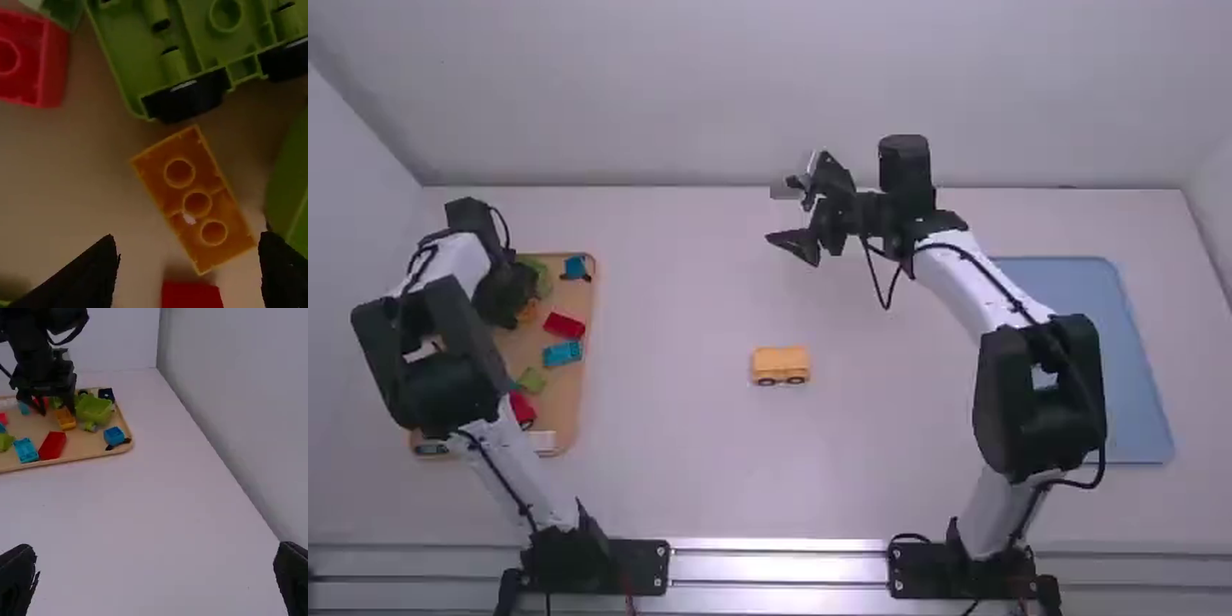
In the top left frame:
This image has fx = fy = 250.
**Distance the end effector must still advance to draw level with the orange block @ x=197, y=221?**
Something like 2.0 cm.

